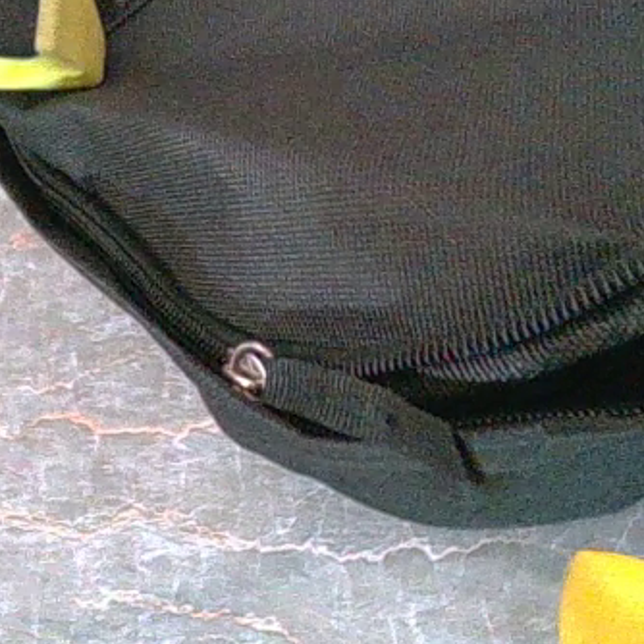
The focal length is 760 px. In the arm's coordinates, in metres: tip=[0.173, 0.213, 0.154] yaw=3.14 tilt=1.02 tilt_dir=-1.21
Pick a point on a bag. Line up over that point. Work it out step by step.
Bag: pixel (467, 155)
Where the gripper would land: (533, 637)
Error right in the image ~ 0.025 m (as if seen from straight overhead; perspective puts the point's pixel left of the landing spot)
Error up in the image ~ 0.080 m
Image right, in the arm's axes = (cos(yaw), sin(yaw)) = (cos(3.14), sin(3.14)) = (-1.000, 0.002)
Image up, in the arm's axes = (-sin(yaw), cos(yaw)) = (-0.002, -1.000)
Move = error right * image right + error up * image up = 0.025 * (-1.000, 0.002) + 0.080 * (-0.002, -1.000) = (-0.025, -0.080) m
Target = tip + move = (0.173, 0.213) + (-0.025, -0.080) = (0.148, 0.133) m
Length of the move = sqrt((-0.025)**2 + (-0.080)**2) = 0.084 m
Lined up to begin with (within 0.02 m)? 0.084 >= 0.02, so no
